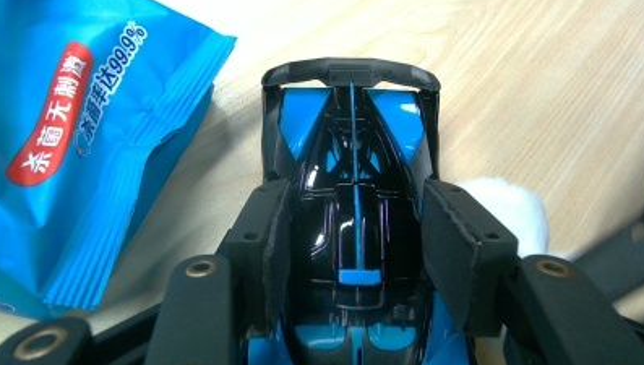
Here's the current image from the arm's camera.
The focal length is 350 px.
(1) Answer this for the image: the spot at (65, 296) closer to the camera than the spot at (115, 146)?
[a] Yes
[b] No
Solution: [a]
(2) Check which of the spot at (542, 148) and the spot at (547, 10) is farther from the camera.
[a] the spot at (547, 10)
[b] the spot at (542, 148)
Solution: [a]
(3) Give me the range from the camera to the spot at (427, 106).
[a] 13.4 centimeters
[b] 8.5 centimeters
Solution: [a]
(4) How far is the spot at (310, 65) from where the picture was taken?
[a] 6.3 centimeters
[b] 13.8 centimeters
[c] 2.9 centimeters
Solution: [b]
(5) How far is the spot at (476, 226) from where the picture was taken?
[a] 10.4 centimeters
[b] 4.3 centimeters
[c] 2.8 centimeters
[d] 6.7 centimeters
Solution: [d]
